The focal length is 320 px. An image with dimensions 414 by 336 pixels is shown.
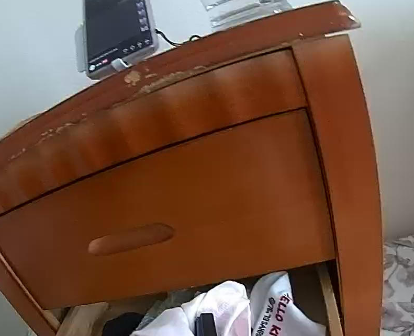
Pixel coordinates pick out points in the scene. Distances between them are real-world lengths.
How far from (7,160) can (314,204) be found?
272mm

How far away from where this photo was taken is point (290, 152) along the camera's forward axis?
25.0 centimetres

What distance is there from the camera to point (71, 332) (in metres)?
0.38

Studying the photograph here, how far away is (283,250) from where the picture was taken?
286 millimetres

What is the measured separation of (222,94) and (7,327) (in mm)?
1345

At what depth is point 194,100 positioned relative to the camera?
0.24m

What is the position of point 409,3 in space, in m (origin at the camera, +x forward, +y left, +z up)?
(0.477, -0.389, 0.344)

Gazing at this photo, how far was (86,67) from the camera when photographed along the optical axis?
0.29 meters

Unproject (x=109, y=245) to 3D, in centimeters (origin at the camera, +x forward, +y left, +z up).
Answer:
(30.9, 9.9, -7.7)

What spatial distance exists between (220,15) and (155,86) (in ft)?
0.45

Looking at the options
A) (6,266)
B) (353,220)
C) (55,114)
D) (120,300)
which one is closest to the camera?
(55,114)

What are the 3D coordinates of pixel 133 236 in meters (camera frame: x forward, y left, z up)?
(0.301, 0.071, -0.065)

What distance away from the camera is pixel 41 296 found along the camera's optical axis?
0.36 metres

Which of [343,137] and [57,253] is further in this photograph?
[57,253]

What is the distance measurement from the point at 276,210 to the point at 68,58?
21.97 inches

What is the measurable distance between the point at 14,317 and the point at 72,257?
1.01 metres

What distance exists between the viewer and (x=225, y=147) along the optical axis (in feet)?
0.84

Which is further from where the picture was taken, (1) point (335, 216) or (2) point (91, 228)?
(2) point (91, 228)

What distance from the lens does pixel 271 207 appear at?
0.27 meters

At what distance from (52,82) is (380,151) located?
0.70m

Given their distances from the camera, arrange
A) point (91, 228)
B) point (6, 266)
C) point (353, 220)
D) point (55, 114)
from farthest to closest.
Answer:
point (6, 266), point (91, 228), point (353, 220), point (55, 114)

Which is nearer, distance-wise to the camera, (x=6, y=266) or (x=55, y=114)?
(x=55, y=114)

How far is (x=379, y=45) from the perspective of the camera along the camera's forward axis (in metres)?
0.52
